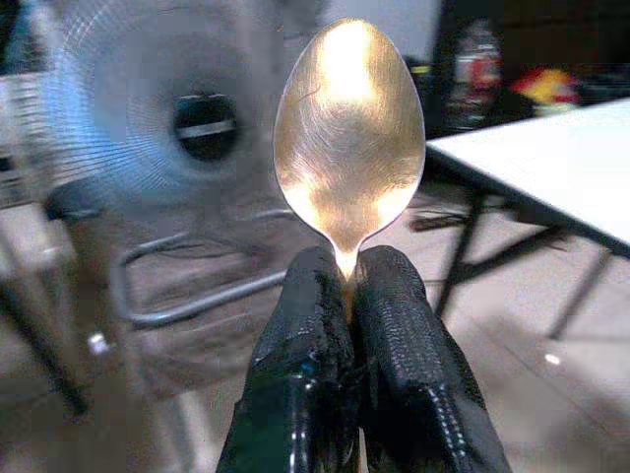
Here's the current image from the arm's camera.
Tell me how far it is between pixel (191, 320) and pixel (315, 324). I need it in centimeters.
Roughly 61.5 centimeters
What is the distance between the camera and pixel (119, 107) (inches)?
Roughly 19.9 inches
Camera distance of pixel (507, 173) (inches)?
Roughly 18.6 inches
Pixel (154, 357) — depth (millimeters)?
Roughly 601 millimeters
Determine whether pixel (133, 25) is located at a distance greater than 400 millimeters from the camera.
Yes
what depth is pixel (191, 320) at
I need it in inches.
Roughly 24.9 inches
